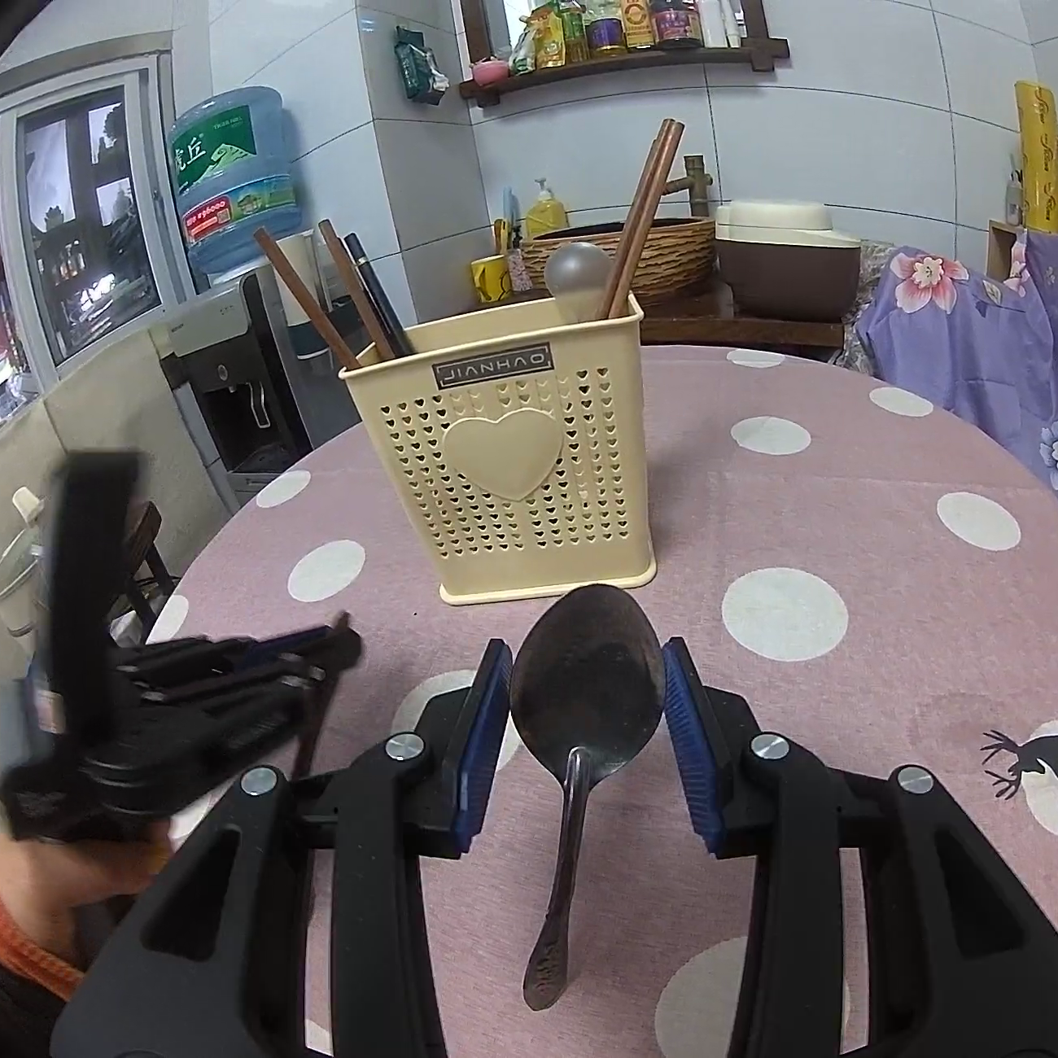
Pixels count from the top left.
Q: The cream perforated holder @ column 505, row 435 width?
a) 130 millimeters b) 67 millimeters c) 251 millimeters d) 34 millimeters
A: a
